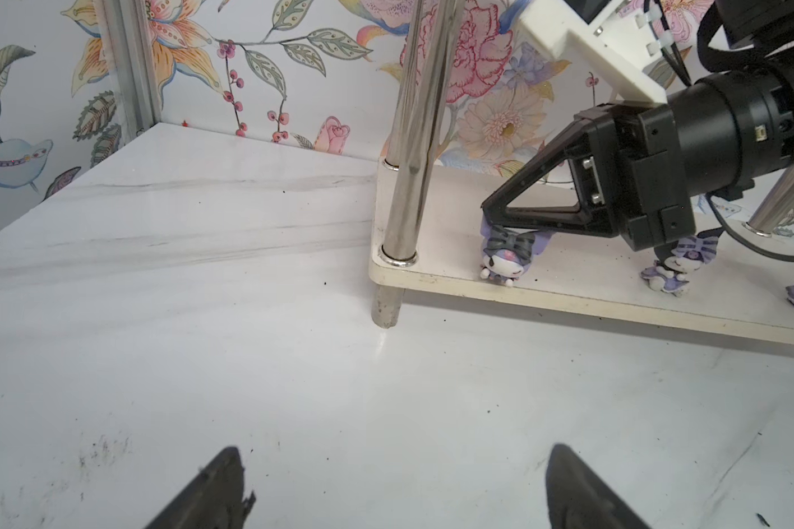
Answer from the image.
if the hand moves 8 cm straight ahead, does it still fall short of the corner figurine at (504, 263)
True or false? True
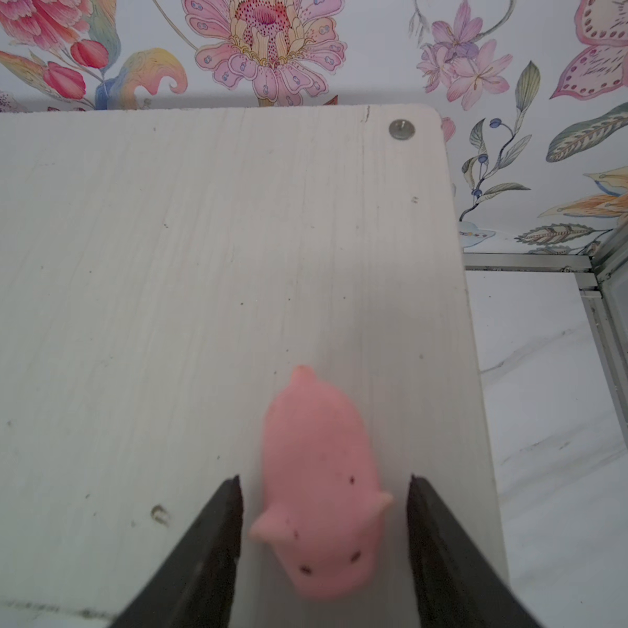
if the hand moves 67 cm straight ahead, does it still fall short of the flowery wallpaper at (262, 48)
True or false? False
